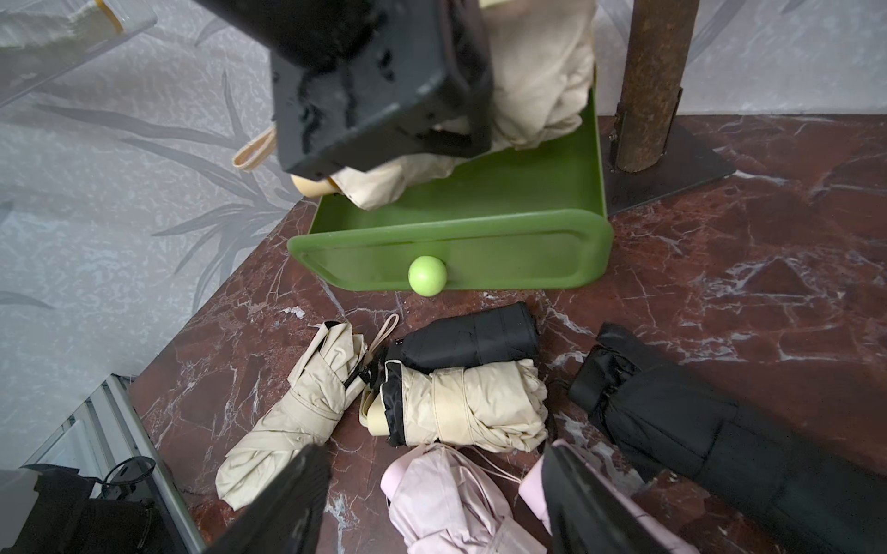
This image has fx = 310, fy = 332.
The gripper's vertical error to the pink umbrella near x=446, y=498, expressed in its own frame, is 14.0 cm down.
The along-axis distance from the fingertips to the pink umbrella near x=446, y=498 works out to 7.0 cm.
